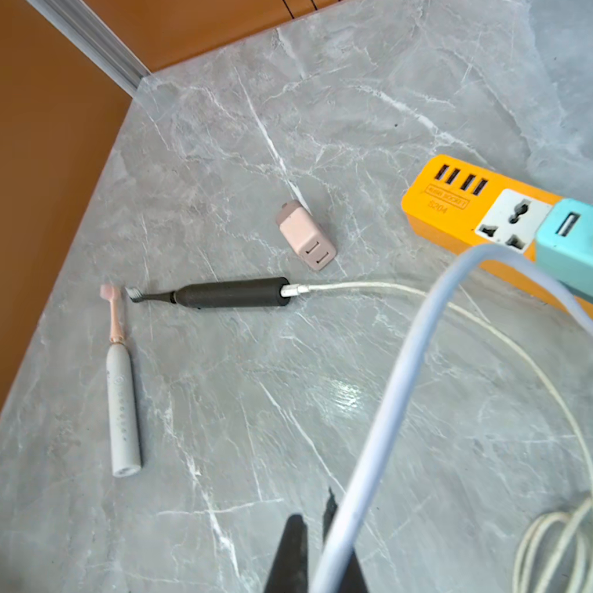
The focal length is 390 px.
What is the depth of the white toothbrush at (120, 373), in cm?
44.7
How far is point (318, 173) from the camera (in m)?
0.389
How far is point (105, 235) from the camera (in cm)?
56.2
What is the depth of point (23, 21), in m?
0.570
